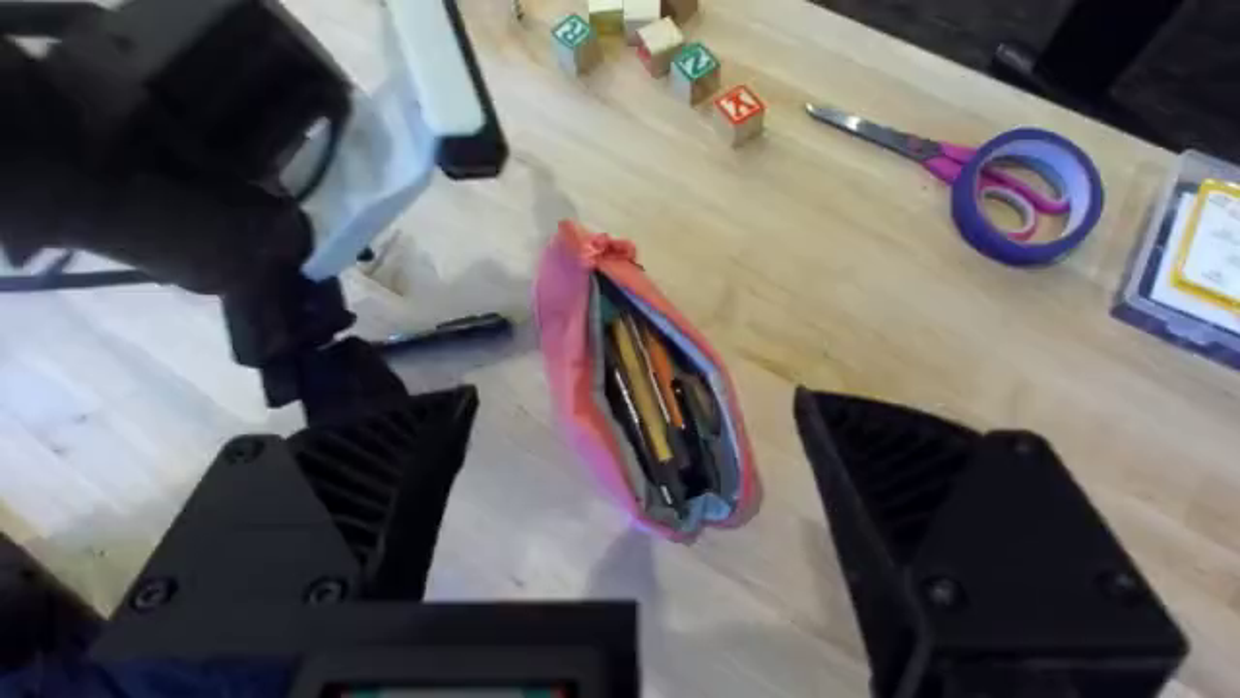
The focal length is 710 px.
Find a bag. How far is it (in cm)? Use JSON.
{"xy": [644, 394], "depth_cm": 46.8}
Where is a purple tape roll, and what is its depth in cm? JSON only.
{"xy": [1035, 146], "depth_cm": 51.8}
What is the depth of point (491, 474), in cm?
49.6
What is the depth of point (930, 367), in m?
0.501
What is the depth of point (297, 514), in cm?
12.6
